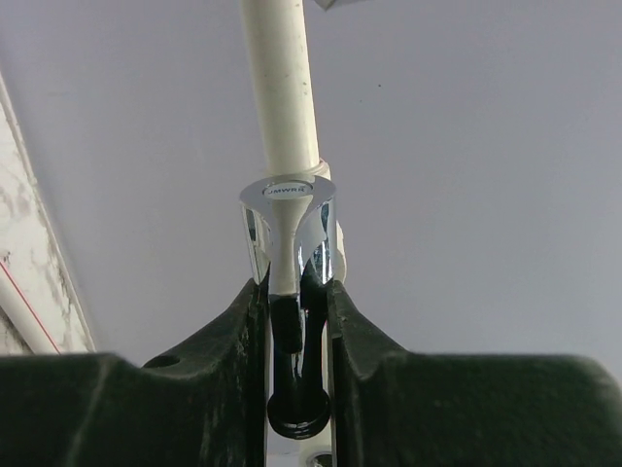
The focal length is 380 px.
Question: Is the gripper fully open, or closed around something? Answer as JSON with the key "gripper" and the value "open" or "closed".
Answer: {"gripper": "closed"}

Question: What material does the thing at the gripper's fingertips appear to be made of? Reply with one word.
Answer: Metal

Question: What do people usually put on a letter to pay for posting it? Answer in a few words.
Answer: A postage stamp

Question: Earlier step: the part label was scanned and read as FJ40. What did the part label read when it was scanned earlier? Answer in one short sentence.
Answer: The part label read FJ40.

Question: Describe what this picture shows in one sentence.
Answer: A gripper with dark fingers is at a shiny chrome fitting in front of an off-white pipe, against a plain grey surface.

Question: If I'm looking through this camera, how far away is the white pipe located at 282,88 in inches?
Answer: 5.8 inches.

